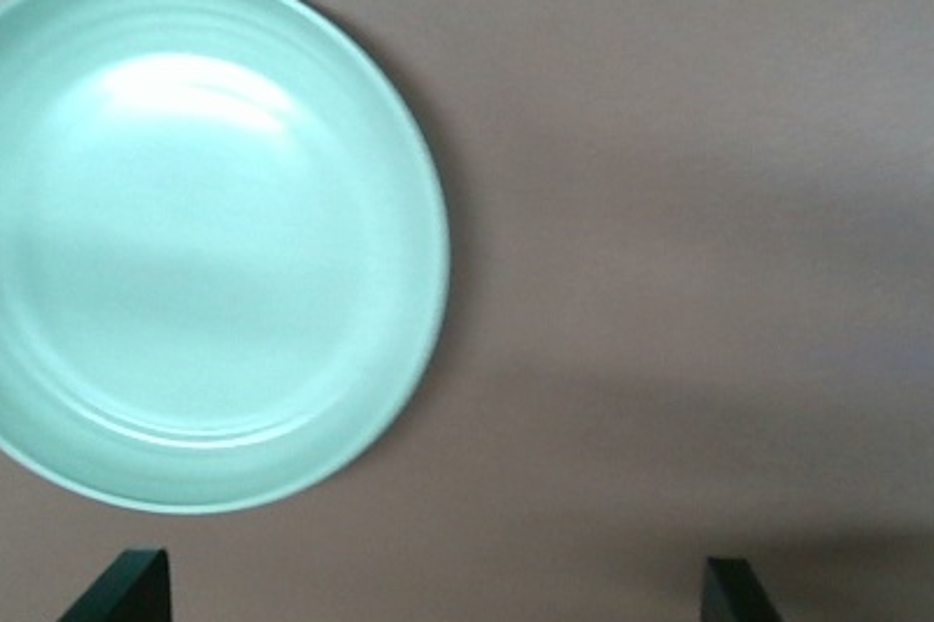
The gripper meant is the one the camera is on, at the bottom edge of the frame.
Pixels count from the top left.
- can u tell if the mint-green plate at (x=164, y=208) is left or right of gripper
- left
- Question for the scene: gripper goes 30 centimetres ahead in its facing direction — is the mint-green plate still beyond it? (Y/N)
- N
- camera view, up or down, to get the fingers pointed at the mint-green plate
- up
